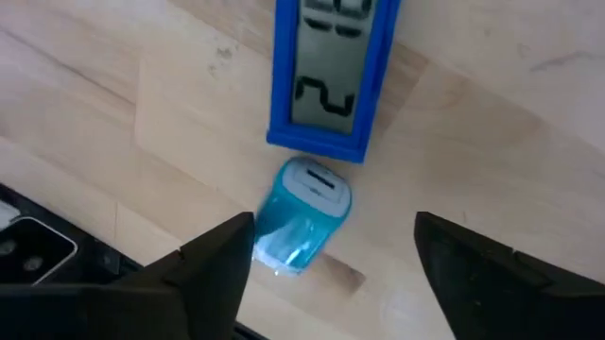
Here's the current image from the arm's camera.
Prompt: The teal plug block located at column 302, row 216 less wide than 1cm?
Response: No

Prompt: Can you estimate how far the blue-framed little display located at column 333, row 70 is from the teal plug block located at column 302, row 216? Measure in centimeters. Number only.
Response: 4.9

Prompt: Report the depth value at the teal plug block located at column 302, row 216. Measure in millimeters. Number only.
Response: 105

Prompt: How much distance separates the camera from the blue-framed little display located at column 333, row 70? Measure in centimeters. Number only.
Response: 9.5

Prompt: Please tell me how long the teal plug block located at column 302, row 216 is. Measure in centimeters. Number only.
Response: 4.3

